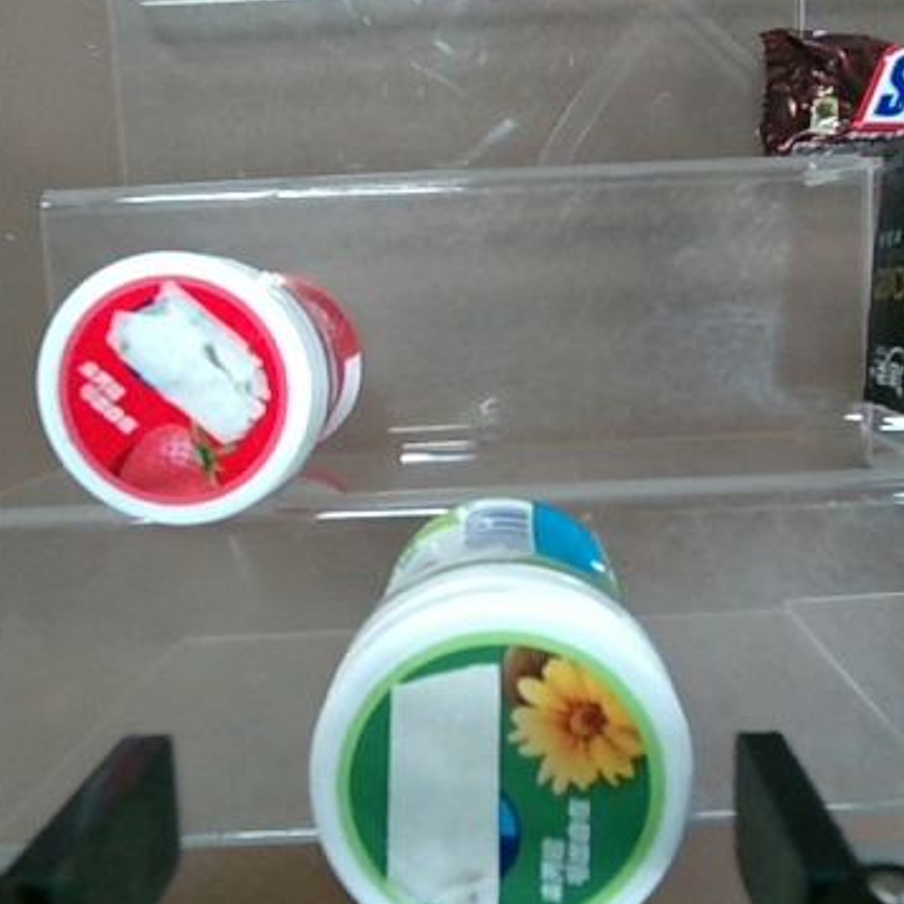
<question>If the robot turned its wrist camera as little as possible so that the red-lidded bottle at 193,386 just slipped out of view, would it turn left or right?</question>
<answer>right</answer>
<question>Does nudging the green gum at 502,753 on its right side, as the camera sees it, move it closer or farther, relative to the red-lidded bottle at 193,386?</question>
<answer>closer</answer>
